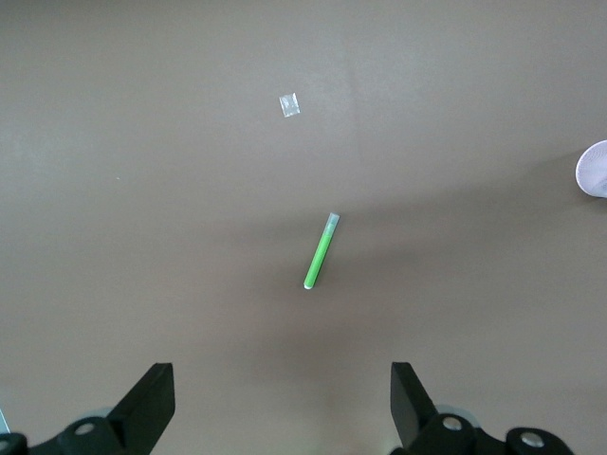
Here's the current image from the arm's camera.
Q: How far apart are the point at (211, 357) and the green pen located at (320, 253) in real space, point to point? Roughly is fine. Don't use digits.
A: Two hundred eighty-one millimetres.
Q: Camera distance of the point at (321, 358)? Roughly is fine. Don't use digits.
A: Six hundred thirty-seven millimetres.
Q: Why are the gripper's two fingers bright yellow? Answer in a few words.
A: They aren't yellow; they're black.
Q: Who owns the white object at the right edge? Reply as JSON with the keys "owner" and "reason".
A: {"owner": null, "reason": "The photo can't show who owns it."}
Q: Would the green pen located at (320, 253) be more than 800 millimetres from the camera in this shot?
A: No.
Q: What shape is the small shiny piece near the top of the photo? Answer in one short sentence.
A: It is roughly rectangular.
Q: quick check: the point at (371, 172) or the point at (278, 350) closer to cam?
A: The point at (371, 172).
